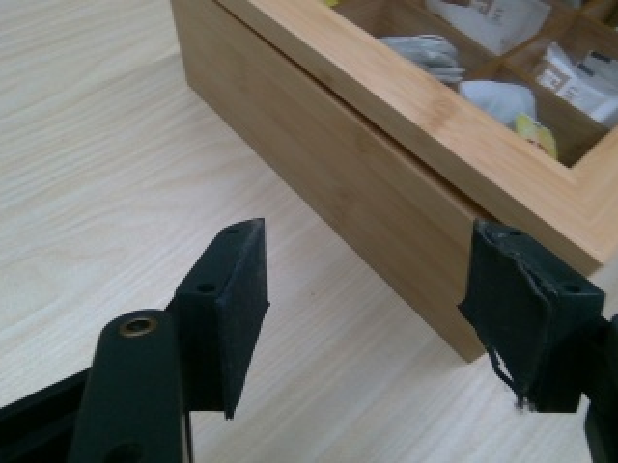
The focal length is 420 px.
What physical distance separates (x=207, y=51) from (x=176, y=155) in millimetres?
58

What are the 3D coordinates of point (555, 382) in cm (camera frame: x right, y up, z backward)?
(4.5, -2.7, -7.3)

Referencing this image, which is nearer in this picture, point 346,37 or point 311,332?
point 346,37

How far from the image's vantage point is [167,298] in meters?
0.19

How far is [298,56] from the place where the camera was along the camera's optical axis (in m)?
0.16

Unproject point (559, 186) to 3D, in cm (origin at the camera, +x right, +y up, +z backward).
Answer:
(7.5, 1.4, -12.1)

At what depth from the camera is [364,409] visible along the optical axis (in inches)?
6.72

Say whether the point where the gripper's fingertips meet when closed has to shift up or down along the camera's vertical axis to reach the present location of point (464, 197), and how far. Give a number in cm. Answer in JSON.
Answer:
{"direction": "up", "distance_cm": 1.9}

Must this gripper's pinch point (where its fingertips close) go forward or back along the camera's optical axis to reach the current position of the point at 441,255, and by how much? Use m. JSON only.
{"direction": "forward", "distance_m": 0.044}

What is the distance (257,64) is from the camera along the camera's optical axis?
0.19 metres

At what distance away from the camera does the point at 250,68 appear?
19.5cm

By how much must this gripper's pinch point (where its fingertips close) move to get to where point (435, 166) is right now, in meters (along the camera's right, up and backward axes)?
(0.025, 0.029, -0.023)

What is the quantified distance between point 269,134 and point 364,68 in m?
0.08

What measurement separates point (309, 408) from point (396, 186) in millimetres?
96

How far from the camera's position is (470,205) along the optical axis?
0.444 feet

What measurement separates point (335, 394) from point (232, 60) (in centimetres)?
16.1

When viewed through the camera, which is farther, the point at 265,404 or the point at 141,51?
the point at 141,51

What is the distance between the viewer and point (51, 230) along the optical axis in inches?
8.17

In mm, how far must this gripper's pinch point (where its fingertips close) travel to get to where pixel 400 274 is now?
80

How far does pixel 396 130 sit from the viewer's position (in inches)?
5.53

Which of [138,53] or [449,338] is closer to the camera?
[449,338]

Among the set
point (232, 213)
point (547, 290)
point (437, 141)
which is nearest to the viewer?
point (547, 290)

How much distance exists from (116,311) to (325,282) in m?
0.09

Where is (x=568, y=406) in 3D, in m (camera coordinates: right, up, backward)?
(0.048, -0.032, -0.073)

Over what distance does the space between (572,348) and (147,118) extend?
24.4cm

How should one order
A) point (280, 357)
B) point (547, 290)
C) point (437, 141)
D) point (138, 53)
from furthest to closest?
point (138, 53) → point (280, 357) → point (437, 141) → point (547, 290)

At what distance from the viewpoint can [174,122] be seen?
0.821 feet
